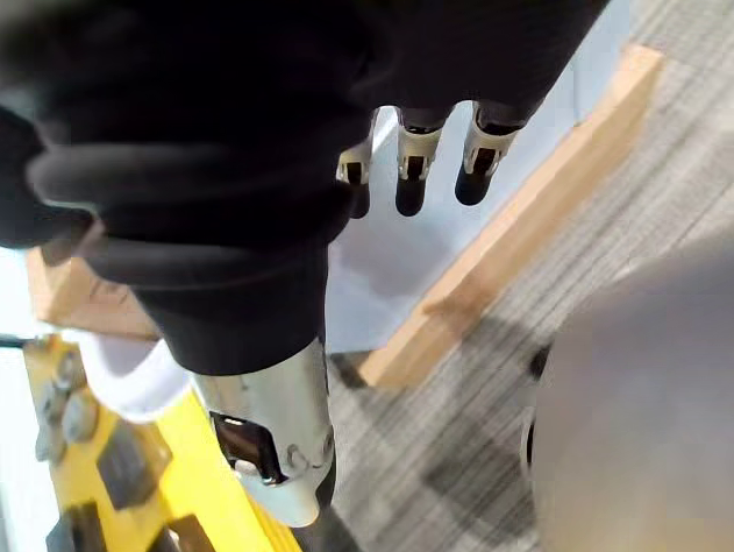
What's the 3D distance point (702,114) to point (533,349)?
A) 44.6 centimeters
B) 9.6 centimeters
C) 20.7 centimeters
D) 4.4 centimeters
A) 44.6 centimeters
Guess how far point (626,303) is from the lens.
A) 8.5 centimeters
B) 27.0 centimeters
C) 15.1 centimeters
C) 15.1 centimeters
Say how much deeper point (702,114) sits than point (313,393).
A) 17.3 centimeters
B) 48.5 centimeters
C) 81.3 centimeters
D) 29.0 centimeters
B) 48.5 centimeters
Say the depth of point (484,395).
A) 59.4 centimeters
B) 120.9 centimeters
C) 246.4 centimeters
A) 59.4 centimeters
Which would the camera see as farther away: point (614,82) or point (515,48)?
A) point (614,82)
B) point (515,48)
A) point (614,82)
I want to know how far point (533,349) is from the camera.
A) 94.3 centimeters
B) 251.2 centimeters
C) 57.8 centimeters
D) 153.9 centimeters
C) 57.8 centimeters
